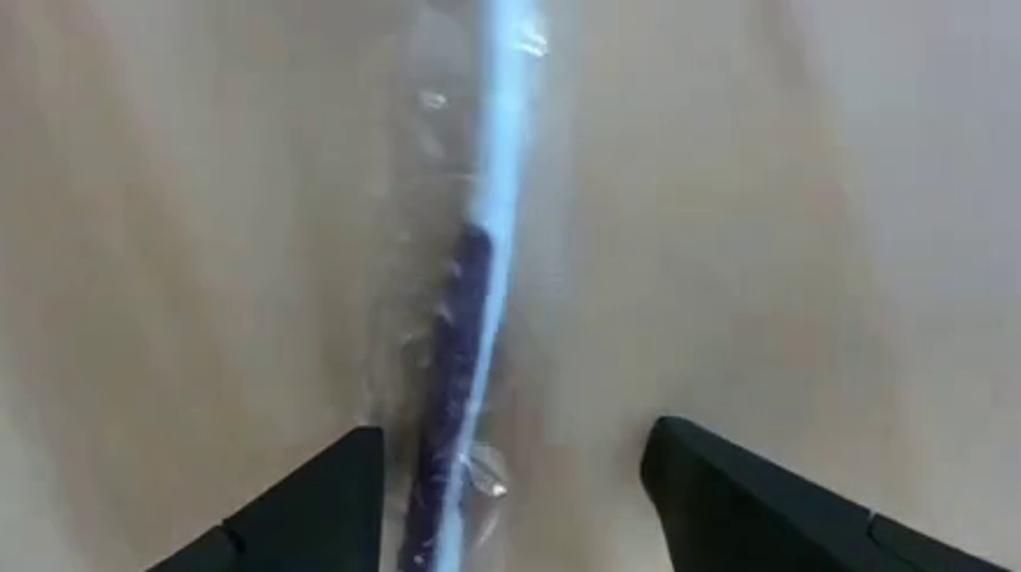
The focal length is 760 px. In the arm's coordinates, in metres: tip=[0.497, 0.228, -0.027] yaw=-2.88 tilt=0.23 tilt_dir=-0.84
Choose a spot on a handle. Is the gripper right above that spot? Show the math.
Handle: pixel (422, 503)
Where the gripper would land: (539, 454)
Error right in the image ~ -0.018 m
Error up in the image ~ -0.009 m
Image right, in the arm's axes = (cos(yaw), sin(yaw)) = (cos(-2.88), sin(-2.88)) = (-0.966, -0.259)
Image up, in the arm's axes = (-sin(yaw), cos(yaw)) = (0.259, -0.966)
Move = error right * image right + error up * image up = -0.018 * (-0.966, -0.259) + (-0.009) * (0.259, -0.966) = (0.015, 0.013) m
Goal = tip + move = (0.497, 0.228) + (0.015, 0.013) = (0.512, 0.241) m
Length of the move = sqrt(0.015**2 + 0.013**2) = 0.01985 m
Lined up (within 0.02 m)? 0.01985 < 0.02, so yes
